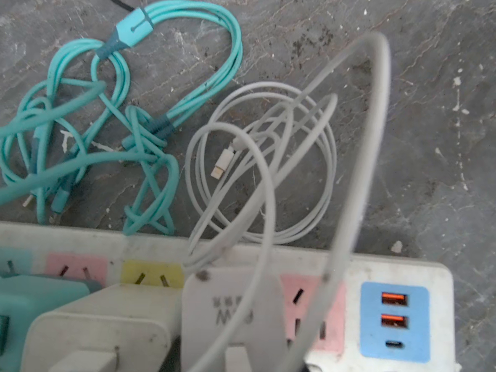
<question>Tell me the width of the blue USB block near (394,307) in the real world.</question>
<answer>Approximately 35 millimeters</answer>
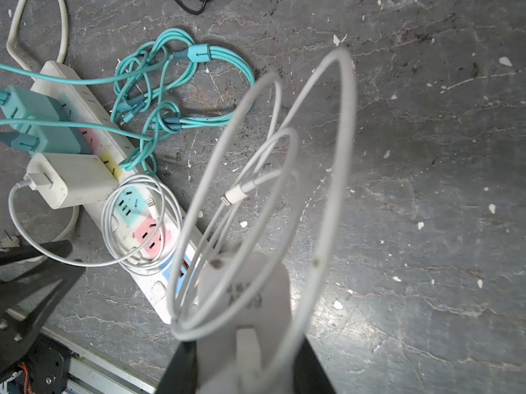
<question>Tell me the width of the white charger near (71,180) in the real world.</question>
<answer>Approximately 50 millimeters</answer>
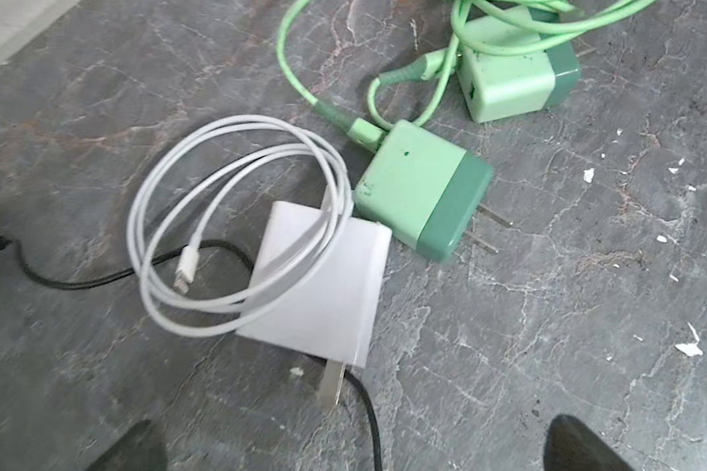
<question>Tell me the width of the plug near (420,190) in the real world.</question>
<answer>Approximately 45 millimeters</answer>
